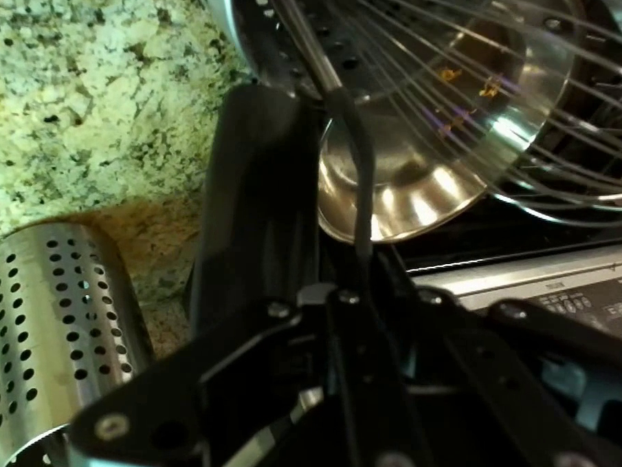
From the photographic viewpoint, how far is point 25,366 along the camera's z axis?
12.59 inches

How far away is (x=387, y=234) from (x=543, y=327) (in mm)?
405

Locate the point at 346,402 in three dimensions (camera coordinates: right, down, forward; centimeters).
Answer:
(0.6, 2.8, 8.3)

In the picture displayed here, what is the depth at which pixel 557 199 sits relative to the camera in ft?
2.63

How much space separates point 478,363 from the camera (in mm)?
99

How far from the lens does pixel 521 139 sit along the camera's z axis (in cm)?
50.0

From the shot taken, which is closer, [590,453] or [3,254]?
[590,453]

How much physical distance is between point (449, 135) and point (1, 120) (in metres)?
0.39

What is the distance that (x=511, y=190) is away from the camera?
73.6cm

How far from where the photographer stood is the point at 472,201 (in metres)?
0.54

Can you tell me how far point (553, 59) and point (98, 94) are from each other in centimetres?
37.6

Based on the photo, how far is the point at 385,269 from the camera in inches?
6.22

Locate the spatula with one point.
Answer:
(363, 173)

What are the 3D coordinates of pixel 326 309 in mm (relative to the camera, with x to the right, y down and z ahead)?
(4, 18, 123)

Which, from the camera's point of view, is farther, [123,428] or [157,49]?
[157,49]

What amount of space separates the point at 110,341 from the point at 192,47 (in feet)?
0.72

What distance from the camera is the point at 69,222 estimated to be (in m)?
0.41

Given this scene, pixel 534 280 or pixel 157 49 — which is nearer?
pixel 157 49
